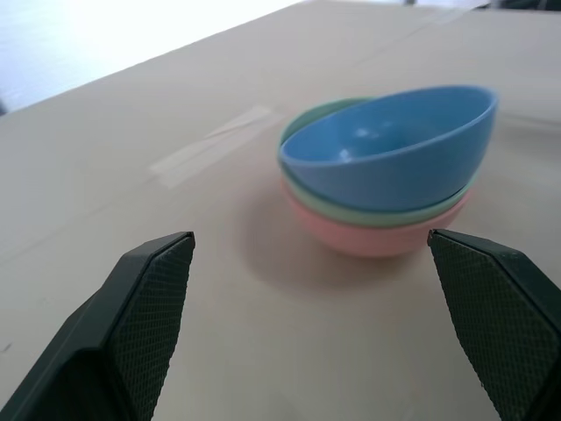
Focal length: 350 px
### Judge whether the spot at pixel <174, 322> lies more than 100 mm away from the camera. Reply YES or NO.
NO.

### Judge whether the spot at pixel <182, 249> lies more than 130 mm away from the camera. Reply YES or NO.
NO.

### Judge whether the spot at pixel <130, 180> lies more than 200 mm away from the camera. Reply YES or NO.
YES.

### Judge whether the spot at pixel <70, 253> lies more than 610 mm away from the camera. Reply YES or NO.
NO.

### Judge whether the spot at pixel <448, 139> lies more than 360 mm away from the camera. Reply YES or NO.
NO.

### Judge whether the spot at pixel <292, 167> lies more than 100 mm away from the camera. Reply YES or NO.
YES.

